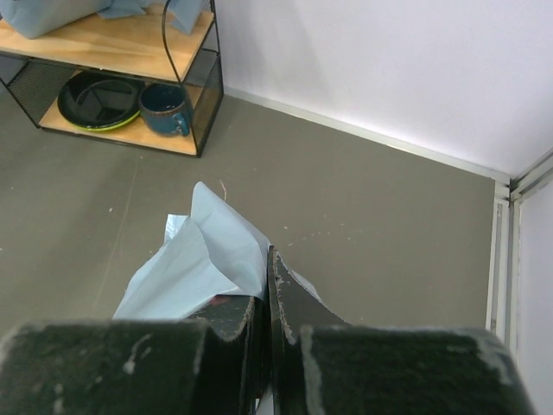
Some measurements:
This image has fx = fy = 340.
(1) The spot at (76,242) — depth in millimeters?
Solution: 504 millimeters
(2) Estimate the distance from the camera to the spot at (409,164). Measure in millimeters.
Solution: 609 millimeters
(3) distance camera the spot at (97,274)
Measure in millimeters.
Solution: 483 millimeters
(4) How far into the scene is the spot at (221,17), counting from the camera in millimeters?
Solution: 569 millimeters
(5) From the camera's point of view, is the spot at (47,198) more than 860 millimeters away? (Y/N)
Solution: N
